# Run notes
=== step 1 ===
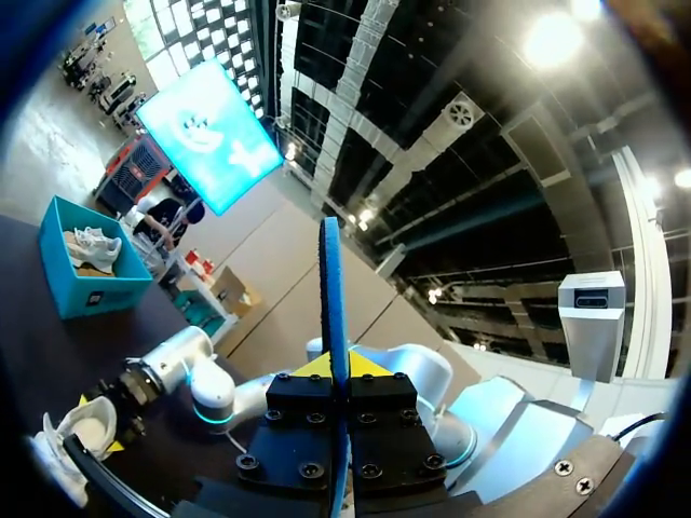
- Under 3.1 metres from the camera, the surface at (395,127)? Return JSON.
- {"answer": false}
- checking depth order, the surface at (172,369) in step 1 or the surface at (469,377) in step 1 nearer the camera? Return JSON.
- {"answer": "surface at (172,369) in step 1"}
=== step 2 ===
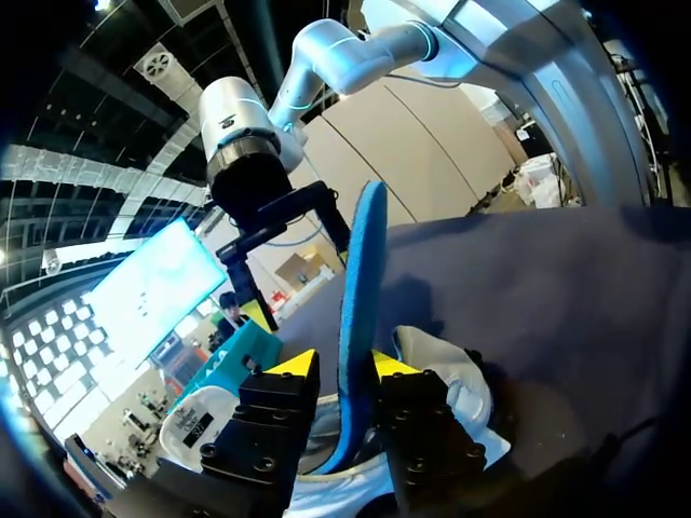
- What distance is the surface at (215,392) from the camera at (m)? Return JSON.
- {"answer_m": 0.14}
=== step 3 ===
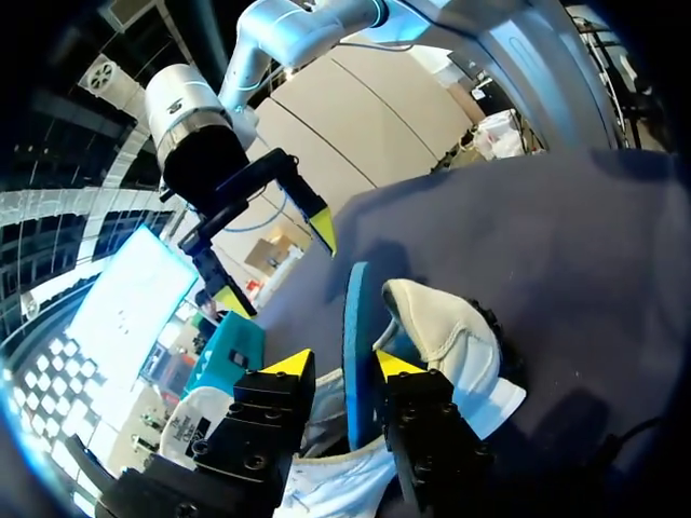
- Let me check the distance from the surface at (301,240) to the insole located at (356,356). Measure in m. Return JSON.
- {"answer_m": 2.30}
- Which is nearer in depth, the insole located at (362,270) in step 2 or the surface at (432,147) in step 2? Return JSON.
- {"answer": "insole located at (362,270) in step 2"}
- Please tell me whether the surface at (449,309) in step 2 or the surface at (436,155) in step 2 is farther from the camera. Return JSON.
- {"answer": "surface at (436,155) in step 2"}
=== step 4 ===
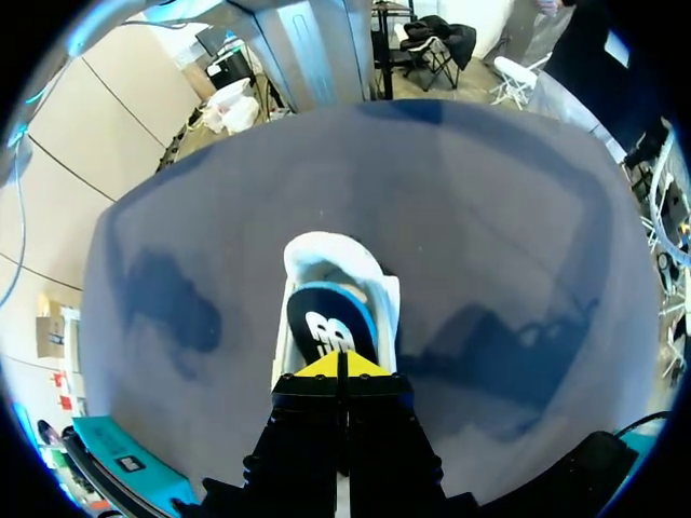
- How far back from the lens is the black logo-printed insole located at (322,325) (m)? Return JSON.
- {"answer_m": 0.13}
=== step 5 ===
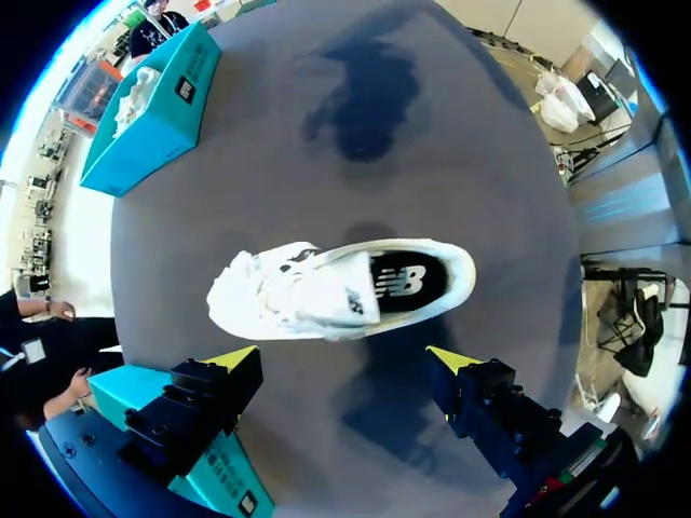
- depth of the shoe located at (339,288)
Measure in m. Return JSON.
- {"answer_m": 0.18}
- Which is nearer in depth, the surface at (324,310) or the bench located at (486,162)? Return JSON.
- {"answer": "surface at (324,310)"}
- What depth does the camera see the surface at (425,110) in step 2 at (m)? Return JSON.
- {"answer_m": 1.99}
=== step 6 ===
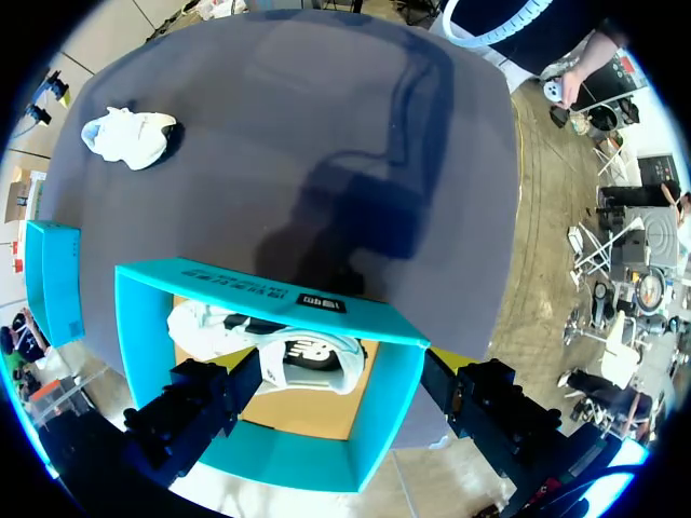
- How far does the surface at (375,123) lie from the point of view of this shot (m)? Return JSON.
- {"answer_m": 0.32}
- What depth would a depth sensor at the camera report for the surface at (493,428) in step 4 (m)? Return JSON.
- {"answer_m": 0.16}
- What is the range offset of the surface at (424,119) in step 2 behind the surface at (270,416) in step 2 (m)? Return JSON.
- {"answer_m": 1.95}
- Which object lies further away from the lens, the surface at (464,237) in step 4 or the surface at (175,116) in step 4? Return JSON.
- {"answer": "surface at (175,116) in step 4"}
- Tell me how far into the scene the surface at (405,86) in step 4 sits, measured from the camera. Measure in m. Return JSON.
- {"answer_m": 1.39}
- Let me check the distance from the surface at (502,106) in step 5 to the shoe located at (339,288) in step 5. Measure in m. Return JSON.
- {"answer_m": 0.43}
